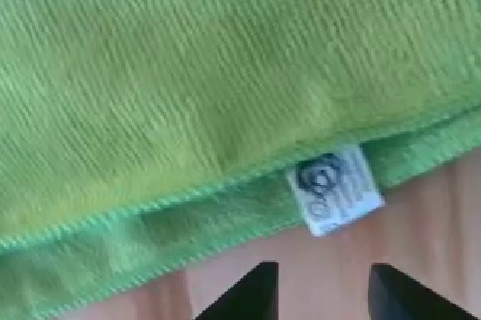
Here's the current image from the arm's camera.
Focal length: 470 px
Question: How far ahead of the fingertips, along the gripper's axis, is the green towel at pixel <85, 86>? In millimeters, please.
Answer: Approx. 32 millimeters.

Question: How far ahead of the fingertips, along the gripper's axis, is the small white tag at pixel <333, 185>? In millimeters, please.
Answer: Approx. 20 millimeters.

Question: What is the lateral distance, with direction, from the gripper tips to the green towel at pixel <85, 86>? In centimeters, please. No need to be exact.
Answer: 7 centimeters to the left.

